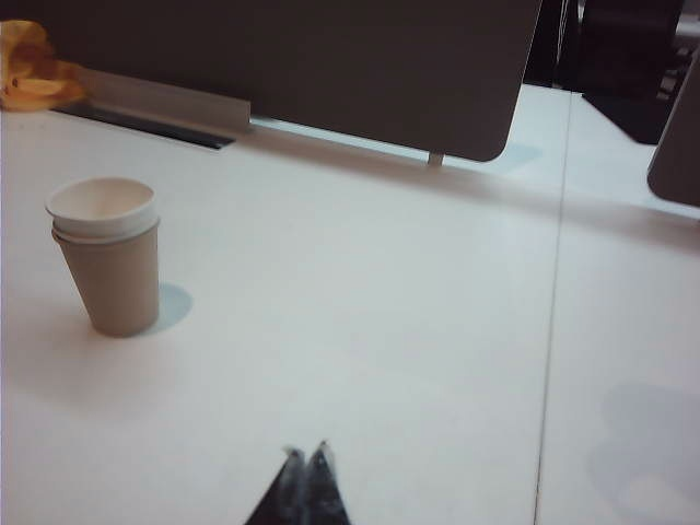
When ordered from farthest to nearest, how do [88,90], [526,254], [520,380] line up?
[88,90] → [526,254] → [520,380]

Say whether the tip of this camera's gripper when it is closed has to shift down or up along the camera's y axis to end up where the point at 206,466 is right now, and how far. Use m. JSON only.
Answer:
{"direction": "down", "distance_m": 0.096}

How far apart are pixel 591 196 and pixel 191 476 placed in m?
0.680

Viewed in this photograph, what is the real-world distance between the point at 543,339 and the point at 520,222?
242mm

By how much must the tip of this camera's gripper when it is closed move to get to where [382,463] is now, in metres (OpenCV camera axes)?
(0.026, 0.099, 0.241)

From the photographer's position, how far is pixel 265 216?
62.0 cm

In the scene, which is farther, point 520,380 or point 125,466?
point 520,380

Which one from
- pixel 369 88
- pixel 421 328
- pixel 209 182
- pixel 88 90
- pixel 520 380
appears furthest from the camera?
pixel 88 90

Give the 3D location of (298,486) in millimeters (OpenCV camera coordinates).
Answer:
(-10, 37, 83)

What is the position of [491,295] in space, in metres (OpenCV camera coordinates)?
(0.140, 0.036, 0.514)

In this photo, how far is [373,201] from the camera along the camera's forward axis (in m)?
0.679

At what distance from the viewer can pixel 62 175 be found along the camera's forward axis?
2.194 ft

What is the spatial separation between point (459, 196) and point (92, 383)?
1.724 feet

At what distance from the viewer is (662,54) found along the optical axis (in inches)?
103.50

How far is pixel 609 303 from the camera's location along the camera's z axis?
0.521 meters

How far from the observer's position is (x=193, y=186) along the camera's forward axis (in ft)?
2.206

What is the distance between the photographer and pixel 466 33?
69.2 cm

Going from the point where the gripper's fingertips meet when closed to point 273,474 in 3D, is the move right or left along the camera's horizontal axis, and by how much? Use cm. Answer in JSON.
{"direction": "left", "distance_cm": 4.4}

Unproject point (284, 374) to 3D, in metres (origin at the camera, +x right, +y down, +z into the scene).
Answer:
(-0.057, 0.091, 0.398)

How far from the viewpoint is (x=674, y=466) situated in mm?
354

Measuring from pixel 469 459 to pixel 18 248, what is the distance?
483 millimetres

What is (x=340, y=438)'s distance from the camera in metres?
0.351

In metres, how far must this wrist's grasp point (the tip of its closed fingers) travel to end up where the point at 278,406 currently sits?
0.288

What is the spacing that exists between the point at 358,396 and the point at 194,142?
582 mm

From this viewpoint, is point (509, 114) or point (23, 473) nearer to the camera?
point (23, 473)

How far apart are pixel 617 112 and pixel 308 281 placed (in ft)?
3.304

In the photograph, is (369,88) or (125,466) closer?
(125,466)
